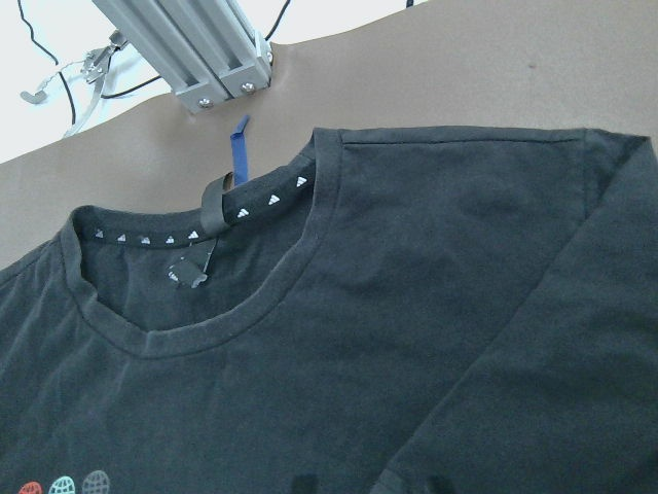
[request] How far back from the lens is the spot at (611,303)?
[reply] roughly 19.7 centimeters
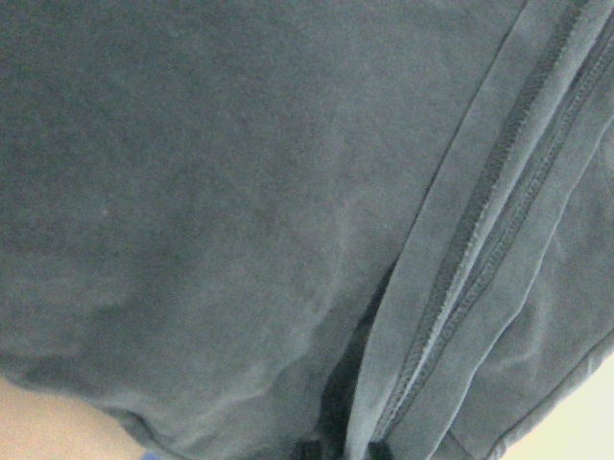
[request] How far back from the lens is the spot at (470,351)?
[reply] roughly 17.8 centimeters
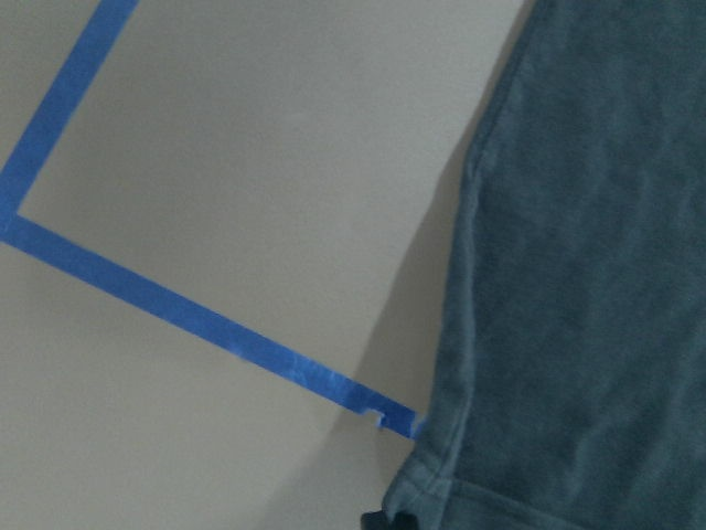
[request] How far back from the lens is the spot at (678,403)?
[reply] roughly 20.9 centimeters
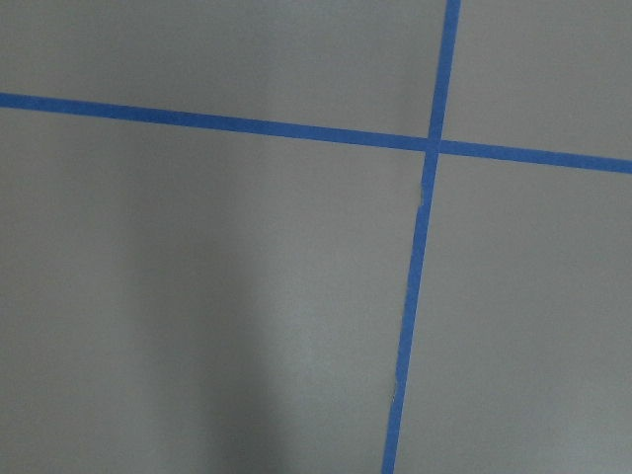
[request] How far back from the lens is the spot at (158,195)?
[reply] roughly 33.6 centimeters
